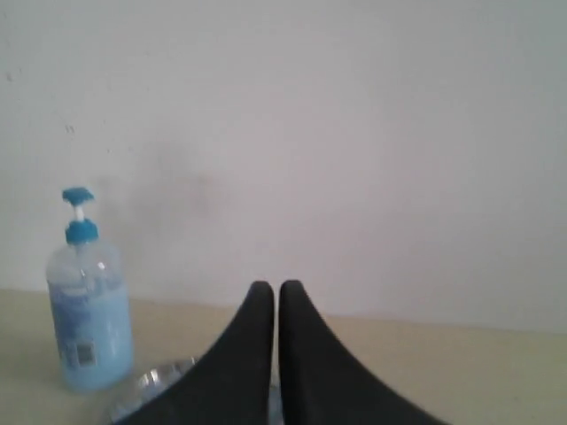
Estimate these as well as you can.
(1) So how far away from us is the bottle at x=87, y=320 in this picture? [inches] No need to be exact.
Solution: ~21in
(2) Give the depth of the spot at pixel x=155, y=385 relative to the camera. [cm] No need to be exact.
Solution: ~57cm
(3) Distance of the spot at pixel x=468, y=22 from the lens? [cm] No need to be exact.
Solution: ~57cm
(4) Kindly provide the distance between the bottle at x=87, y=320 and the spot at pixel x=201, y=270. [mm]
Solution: ~254mm
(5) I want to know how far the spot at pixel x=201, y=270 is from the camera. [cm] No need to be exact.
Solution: ~77cm
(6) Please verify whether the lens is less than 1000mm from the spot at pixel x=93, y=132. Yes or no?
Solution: yes
